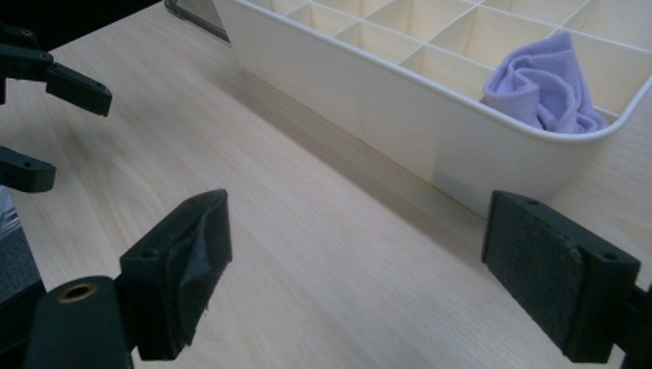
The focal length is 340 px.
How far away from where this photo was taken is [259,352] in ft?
0.536

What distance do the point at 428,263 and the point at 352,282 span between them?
0.042 metres

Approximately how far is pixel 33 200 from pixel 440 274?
0.284m

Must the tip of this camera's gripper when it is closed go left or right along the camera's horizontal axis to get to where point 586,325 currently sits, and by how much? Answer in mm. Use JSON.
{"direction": "right", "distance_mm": 43}

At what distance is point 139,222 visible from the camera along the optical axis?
22.0cm

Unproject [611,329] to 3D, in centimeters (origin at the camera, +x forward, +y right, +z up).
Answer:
(6.6, 5.6, -2.9)

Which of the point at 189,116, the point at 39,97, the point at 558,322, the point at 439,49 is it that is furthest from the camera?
the point at 39,97

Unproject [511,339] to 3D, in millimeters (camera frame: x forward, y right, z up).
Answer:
(153, 86, -71)

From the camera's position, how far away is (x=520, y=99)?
0.147 m

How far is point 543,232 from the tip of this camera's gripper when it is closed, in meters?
0.055

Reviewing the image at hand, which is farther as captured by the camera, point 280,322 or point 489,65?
point 489,65

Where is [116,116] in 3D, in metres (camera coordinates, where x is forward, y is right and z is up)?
(0.291, -0.184, 0.060)

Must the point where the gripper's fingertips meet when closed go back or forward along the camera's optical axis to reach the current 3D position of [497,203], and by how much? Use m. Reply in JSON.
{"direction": "back", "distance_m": 0.020}

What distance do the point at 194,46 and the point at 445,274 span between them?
327mm

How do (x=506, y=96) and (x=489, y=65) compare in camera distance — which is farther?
(x=489, y=65)

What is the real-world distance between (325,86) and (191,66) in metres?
0.176

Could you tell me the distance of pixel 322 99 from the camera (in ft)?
0.764

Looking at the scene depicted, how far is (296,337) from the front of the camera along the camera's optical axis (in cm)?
16.6

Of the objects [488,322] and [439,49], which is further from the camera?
[439,49]

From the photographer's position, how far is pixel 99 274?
0.653 ft

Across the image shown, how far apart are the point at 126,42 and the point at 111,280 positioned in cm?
40.0

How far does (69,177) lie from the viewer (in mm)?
252

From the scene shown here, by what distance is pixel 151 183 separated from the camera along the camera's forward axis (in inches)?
9.40

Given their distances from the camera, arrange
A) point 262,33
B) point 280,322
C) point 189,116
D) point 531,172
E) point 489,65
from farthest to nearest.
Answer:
point 189,116, point 489,65, point 262,33, point 280,322, point 531,172

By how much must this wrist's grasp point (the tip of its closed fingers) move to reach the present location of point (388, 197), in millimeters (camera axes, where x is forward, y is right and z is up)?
(95, 30, -2)

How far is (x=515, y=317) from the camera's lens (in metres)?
0.158

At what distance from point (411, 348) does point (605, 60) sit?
0.671 ft
